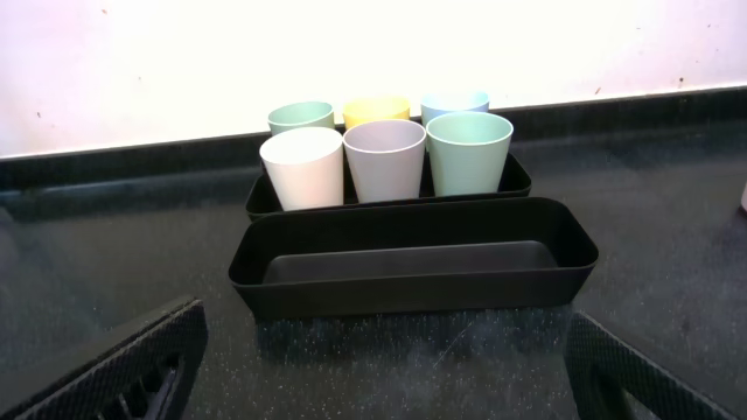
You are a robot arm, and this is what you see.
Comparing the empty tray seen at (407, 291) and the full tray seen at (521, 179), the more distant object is the full tray.
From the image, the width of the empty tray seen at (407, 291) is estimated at 9.0 centimeters.
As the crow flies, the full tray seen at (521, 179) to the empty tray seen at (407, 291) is 16.8 centimeters.
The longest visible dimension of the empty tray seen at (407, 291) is 26.7 centimeters.
